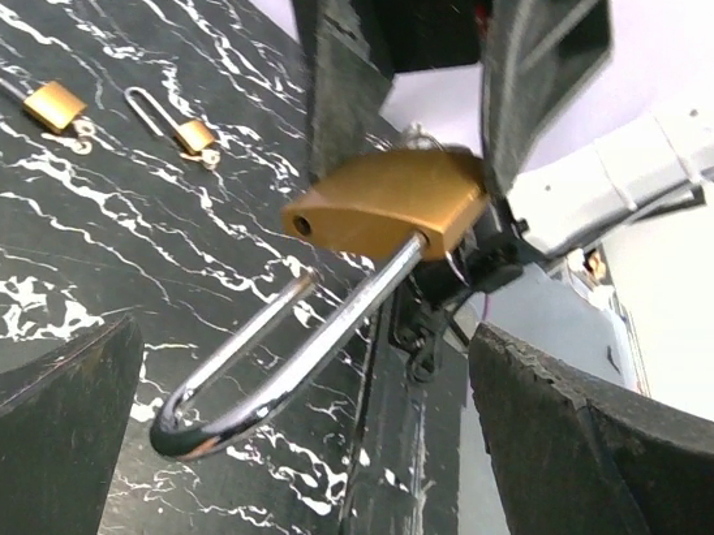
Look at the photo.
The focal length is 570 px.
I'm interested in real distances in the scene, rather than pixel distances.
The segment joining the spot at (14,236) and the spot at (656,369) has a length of 282.0 centimeters.
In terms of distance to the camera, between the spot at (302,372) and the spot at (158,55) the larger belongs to the spot at (158,55).
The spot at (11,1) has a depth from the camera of 42.9 centimeters.
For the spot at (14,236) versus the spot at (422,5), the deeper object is the spot at (14,236).
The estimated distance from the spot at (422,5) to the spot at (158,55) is 38.7 centimeters.
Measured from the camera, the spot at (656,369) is 264.7 centimeters away.
